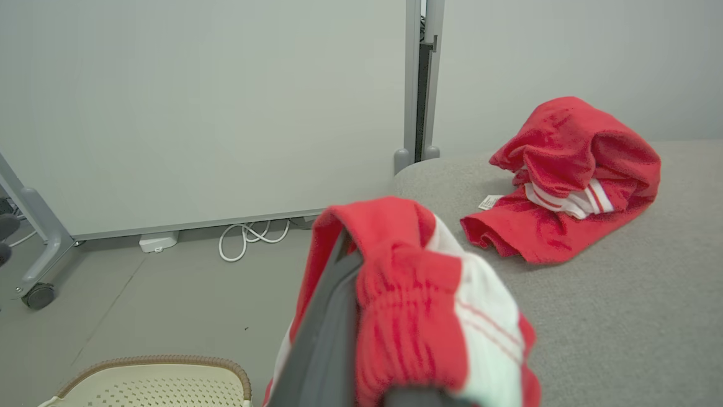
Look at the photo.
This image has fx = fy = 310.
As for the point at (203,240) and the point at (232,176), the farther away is the point at (203,240).
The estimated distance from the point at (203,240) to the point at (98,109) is 41.3 centimetres.
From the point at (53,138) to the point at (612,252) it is 103.8 centimetres.
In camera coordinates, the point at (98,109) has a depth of 64.6 centimetres.
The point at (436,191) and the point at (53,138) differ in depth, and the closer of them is the point at (436,191).
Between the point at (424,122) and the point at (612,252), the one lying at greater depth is the point at (424,122).
